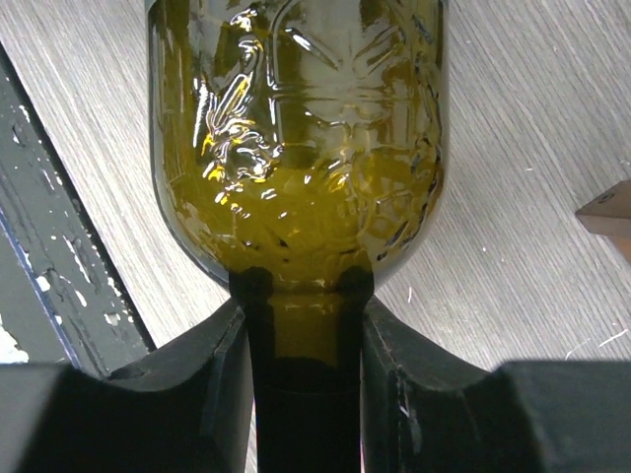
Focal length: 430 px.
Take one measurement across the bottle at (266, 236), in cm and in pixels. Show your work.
Actual size ~ 6.6 cm
Edges: (175, 236), (422, 236)
Size in pixels = 422 - 175 = 247 px
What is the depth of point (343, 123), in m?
0.098
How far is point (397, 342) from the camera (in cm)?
9.1
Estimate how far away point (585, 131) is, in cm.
23.1
